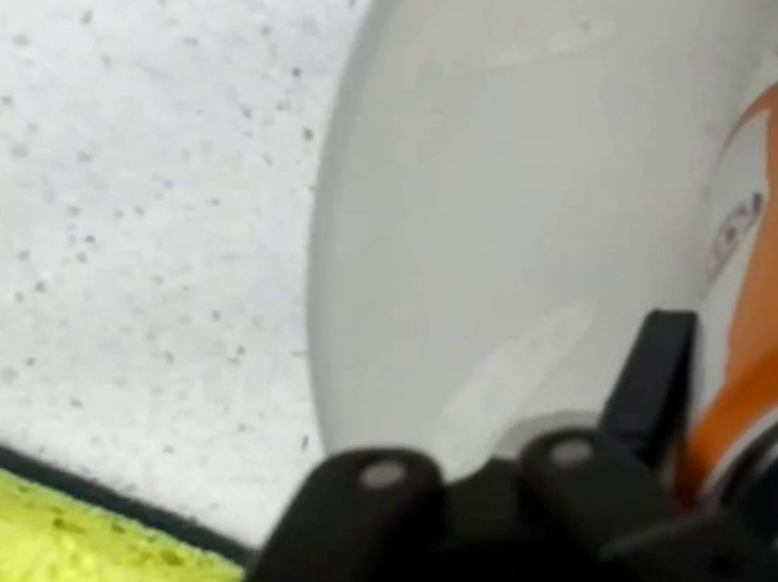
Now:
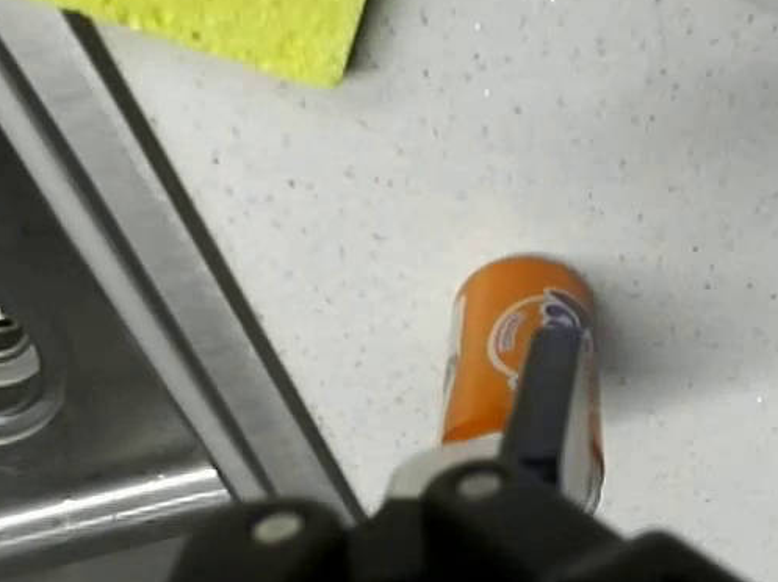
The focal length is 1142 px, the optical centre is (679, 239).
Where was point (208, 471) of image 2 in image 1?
out of view
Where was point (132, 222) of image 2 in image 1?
out of view
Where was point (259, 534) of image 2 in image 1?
on the gripper
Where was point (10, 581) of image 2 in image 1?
out of view
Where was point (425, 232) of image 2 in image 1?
out of view
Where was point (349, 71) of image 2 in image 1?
out of view
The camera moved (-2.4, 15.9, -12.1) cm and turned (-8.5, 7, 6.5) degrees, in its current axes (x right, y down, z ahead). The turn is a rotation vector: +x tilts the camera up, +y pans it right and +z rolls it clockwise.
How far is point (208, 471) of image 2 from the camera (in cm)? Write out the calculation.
Same point in image 1: out of view, so can't triangulate
Estimated depth ≈ 63.0 cm
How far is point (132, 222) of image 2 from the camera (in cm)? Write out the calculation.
Same point in image 1: out of view, so can't triangulate
Estimated depth ≈ 42.3 cm
